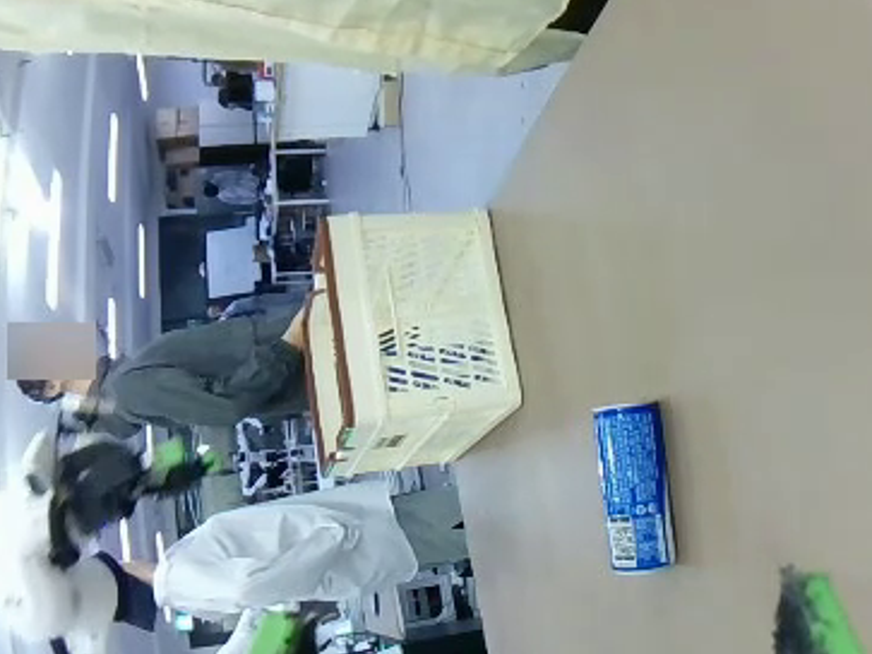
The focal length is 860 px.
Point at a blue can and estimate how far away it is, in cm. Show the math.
Pixel: (632, 438)
Edge pixels: (627, 408), (642, 573)
Span in the image = sqrt((642 - 627)^2 + (573 - 408)^2) = 166 px
Actual span: about 13.1 cm
Depth = focal length * actual span / span in the image = 860 * 13.1 / 166 = 67.9 cm
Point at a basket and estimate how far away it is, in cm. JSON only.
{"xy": [411, 366], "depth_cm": 95.1}
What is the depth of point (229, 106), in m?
4.739
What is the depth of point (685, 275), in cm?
62.6
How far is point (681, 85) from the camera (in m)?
0.599
